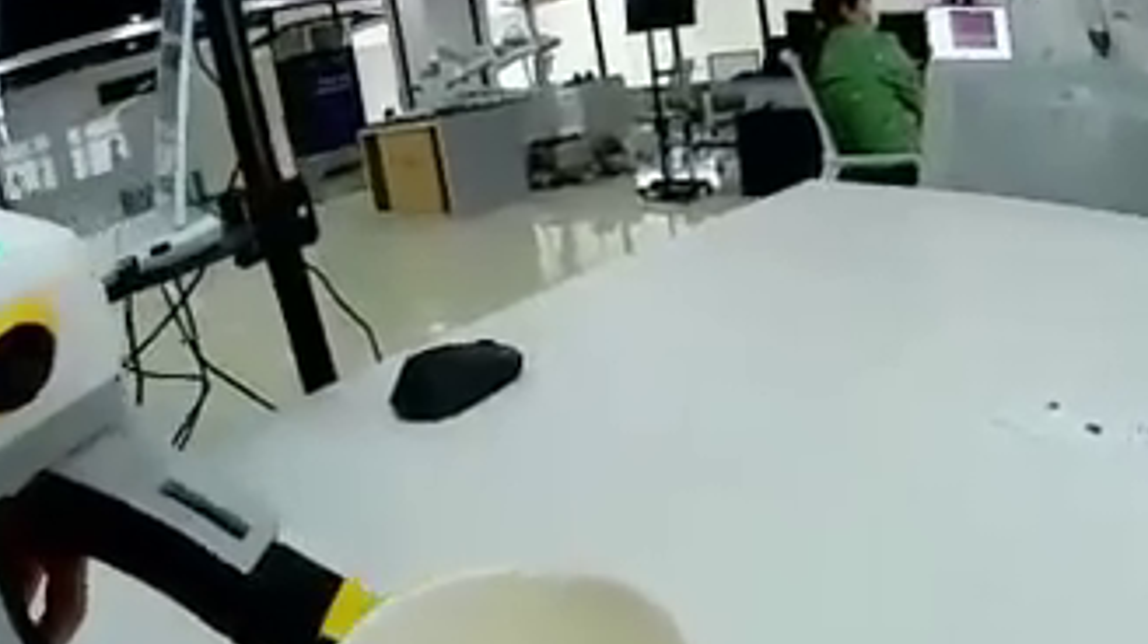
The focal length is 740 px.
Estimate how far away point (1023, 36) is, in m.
3.28
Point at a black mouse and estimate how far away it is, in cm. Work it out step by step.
Pixel: (456, 372)
Edges: (389, 395), (524, 361)
Size in the image = √((524 − 389)² + (395 − 361)²) = 139 px
Physical size ≈ 10.0 cm
Depth = focal length × physical size ÷ size in the image = 740 × 10.0 ÷ 139 = 53.2 cm
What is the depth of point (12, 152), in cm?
458.4
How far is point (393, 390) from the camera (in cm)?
56.6
